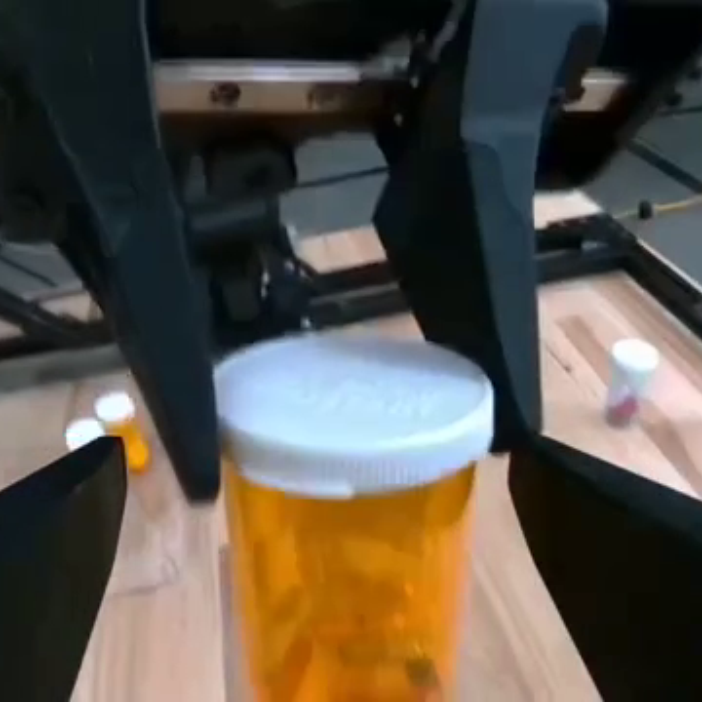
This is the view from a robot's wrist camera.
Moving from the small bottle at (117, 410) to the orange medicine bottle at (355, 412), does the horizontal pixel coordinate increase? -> Yes.
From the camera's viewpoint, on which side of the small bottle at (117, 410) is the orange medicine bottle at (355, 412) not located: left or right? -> Left.
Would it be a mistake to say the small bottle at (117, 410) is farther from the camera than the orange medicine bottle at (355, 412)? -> No.
